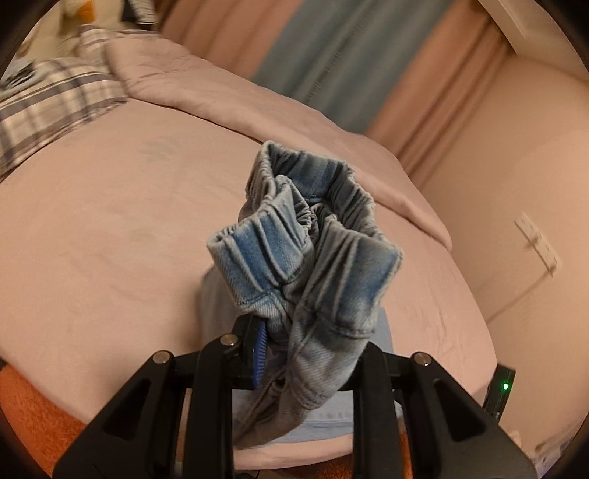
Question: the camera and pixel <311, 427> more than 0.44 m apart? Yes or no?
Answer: No

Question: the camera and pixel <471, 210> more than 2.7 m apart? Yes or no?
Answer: No

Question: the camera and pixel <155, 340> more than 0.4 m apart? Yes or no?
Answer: No

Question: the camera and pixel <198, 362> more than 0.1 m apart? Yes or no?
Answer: No

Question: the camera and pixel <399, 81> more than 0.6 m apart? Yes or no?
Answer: Yes

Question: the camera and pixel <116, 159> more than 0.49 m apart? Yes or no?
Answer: No

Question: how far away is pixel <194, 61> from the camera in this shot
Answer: 0.811 m

